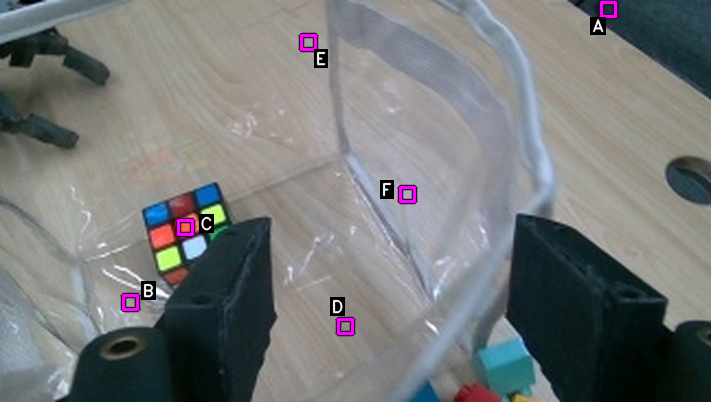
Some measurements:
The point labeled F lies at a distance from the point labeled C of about 7.0 inches.
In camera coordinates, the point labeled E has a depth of 19.6 inches.
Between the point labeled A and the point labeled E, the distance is 53.4 inches.
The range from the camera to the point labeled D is 13.4 inches.
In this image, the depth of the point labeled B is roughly 14.0 inches.
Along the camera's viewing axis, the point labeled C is 12.6 inches out.
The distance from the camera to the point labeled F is 15.7 inches.
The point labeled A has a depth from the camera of 58.4 inches.
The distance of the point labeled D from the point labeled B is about 6.4 inches.
